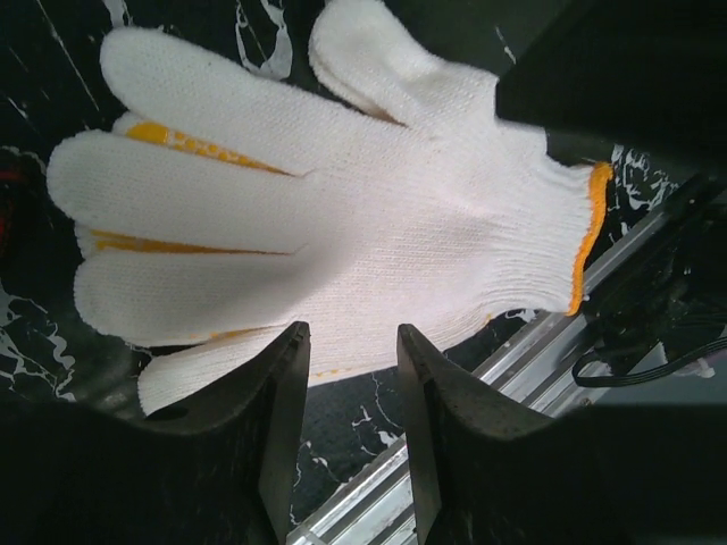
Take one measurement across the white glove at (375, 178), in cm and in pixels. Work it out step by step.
Physical span ≈ 18.3 cm
Edges: (78, 230), (544, 150)
Apparent span = √((544 − 78)² + (230 − 150)²) = 473 px
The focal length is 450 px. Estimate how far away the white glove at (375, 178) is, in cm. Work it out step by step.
Distance from the camera = focal length × physical span / apparent span = 450 × 18.3 / 473 = 17.4 cm
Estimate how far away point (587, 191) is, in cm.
21.4
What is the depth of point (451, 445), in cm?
6.4
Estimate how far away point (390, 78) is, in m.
0.17
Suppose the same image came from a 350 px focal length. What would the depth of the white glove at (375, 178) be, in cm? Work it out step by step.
Distance from the camera = focal length × physical span / apparent span = 350 × 18.3 / 473 = 13.5 cm
